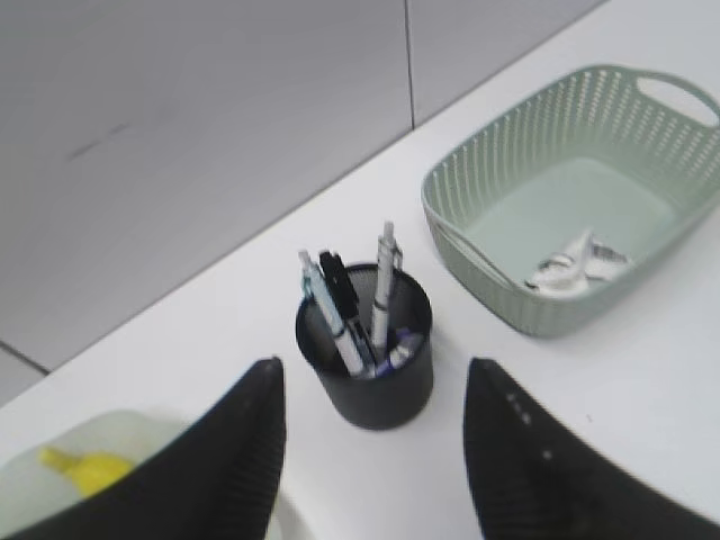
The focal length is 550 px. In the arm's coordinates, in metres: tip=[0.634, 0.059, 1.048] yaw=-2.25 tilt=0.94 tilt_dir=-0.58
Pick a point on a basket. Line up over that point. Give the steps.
Basket: pixel (591, 152)
Where the gripper would land: (422, 537)
Gap right in the picture ≈ 0.160 m
Gap up in the picture ≈ 0.300 m
Picture right, in the arm's axes = (cos(yaw), sin(yaw)) = (cos(-2.25), sin(-2.25)) = (-0.628, -0.778)
Picture up, in the arm's axes = (-sin(yaw), cos(yaw)) = (0.778, -0.628)
Move = gap right × picture right + gap up × picture up = 0.160 × (-0.628, -0.778) + 0.300 × (0.778, -0.628) = (0.133, -0.313) m
Target = tip + move = (0.634, 0.059) + (0.133, -0.313) = (0.767, -0.254) m
Distance to move = √(0.133² + (-0.313)²) = 0.340 m
Already lined up (within 0.02 m)? 0.340 ≥ 0.02, so no
